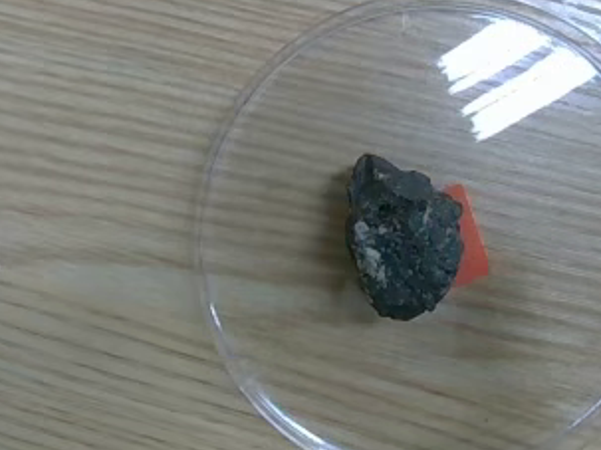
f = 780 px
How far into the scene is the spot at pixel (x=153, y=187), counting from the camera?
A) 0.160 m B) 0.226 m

A

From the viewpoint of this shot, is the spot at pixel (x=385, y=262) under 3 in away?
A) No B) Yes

A

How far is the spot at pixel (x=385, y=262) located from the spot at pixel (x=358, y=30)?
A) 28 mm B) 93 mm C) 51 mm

C

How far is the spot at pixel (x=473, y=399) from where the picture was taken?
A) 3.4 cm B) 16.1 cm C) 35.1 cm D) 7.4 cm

B

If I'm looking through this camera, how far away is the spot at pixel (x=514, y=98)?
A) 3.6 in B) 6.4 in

B

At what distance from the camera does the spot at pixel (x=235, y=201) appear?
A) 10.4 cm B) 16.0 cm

B

